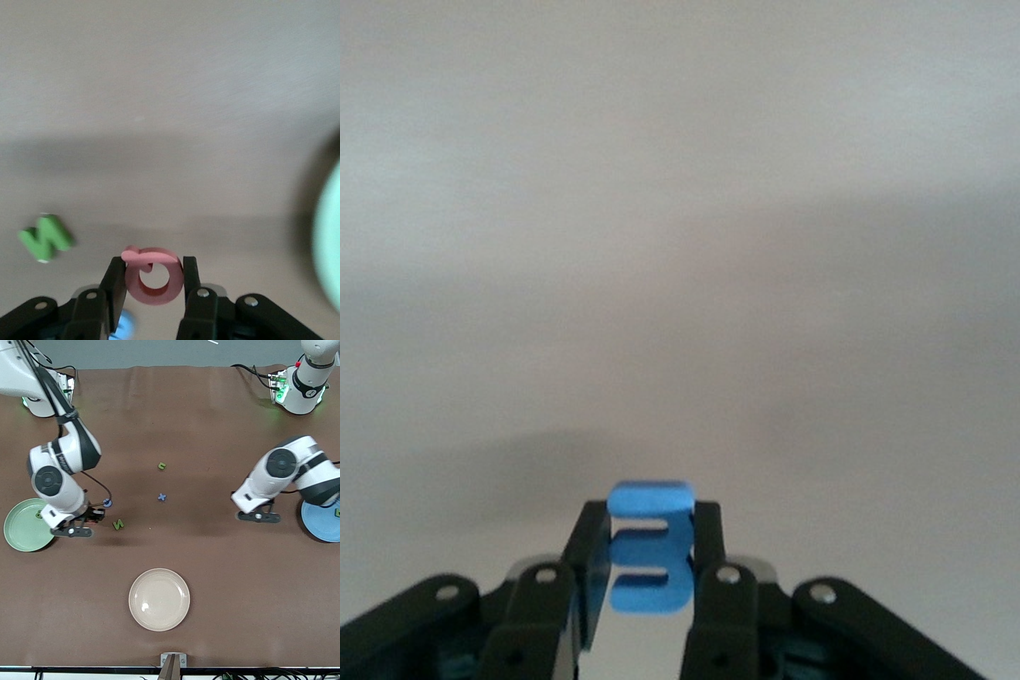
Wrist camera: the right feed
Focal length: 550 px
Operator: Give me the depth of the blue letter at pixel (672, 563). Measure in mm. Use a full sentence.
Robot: The estimated depth of the blue letter at pixel (672, 563) from the camera is 150 mm.
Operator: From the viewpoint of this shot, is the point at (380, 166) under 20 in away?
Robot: Yes.
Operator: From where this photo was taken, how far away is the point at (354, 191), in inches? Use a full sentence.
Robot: Measured from the camera, the point at (354, 191) is 8.5 in away.
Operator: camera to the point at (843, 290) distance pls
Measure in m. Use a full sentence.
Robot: From where the picture was taken, the point at (843, 290) is about 0.224 m away.
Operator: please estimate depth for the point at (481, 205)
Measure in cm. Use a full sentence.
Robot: The point at (481, 205) lies at roughly 21.7 cm from the camera.
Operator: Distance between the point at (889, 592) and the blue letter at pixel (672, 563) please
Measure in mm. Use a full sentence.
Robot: In the real scene, the point at (889, 592) and the blue letter at pixel (672, 563) are separated by 158 mm, point to point.
